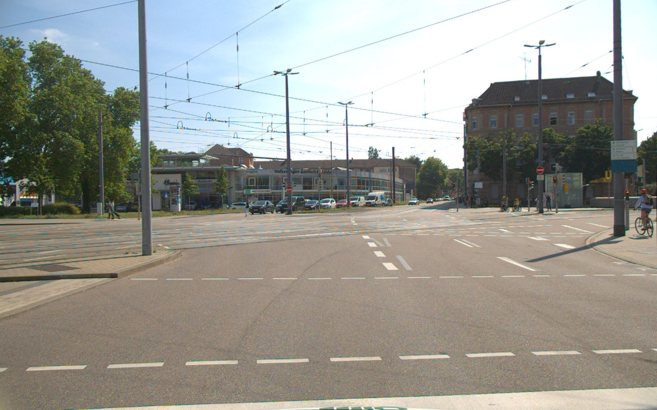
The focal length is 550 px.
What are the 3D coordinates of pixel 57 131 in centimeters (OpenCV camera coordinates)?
(-3140, -762, 6284)

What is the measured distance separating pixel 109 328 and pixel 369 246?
1272cm

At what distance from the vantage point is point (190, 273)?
39.0ft

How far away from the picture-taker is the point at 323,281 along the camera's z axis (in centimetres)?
1076

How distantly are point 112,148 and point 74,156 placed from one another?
8.11 meters

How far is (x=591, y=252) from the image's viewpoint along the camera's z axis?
16.9m

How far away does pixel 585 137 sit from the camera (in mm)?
77140

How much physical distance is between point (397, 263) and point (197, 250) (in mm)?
6393

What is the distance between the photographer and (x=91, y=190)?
3028 inches

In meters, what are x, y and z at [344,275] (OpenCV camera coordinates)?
(0.21, 1.49, 11.64)

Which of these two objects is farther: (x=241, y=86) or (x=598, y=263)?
(x=241, y=86)

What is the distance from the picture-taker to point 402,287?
10031 mm

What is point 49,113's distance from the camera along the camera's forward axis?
211ft

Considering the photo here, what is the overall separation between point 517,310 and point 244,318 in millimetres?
3819

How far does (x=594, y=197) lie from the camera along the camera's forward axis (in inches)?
2773

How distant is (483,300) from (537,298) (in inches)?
37.9

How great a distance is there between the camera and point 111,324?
6.97 meters

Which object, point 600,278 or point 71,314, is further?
point 600,278

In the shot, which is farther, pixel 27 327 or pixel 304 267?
pixel 304 267

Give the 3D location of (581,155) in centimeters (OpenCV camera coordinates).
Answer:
(3459, -622, 7729)

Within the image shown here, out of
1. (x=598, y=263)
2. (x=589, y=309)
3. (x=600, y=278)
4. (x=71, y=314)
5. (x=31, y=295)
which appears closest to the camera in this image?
(x=71, y=314)

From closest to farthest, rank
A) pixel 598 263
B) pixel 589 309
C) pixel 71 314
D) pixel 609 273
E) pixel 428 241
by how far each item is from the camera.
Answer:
pixel 71 314
pixel 589 309
pixel 609 273
pixel 598 263
pixel 428 241

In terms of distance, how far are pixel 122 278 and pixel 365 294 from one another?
495 cm
